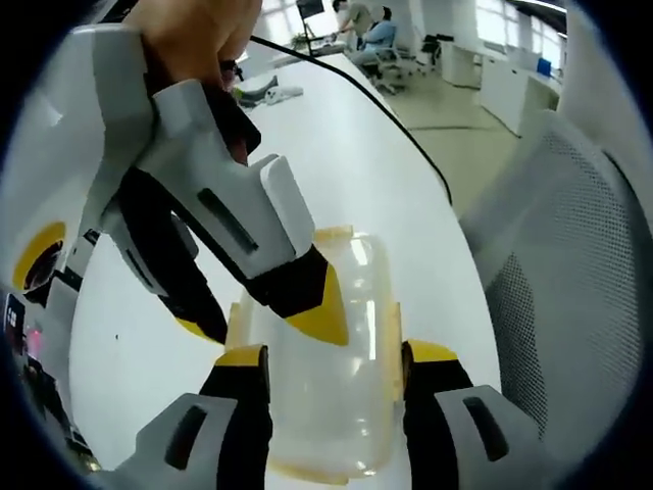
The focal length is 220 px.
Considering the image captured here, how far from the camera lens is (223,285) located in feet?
0.810

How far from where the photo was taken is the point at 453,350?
0.517ft

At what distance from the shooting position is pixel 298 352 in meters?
0.187

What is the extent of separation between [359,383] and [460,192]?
1443 mm

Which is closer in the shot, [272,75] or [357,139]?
[357,139]

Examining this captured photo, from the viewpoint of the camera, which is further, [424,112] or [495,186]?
[424,112]

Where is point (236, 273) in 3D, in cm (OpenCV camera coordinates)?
(-3.4, 1.0, 7.1)

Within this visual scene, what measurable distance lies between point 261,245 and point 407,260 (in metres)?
0.182

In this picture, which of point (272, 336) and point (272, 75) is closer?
point (272, 336)

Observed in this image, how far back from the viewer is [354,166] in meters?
0.313

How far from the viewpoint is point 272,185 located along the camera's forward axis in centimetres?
5.7

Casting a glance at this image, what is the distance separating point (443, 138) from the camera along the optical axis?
1568 mm

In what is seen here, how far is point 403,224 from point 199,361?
0.967ft

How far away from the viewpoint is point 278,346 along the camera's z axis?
0.194m

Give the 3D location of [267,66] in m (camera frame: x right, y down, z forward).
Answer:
(-1.184, -3.299, 2.847)

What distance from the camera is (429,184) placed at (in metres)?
0.267

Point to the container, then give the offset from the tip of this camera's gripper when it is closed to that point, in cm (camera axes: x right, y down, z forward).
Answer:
(327, 357), offset (-0.2, 5.2, 5.5)

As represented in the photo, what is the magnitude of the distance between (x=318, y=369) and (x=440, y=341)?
0.114m
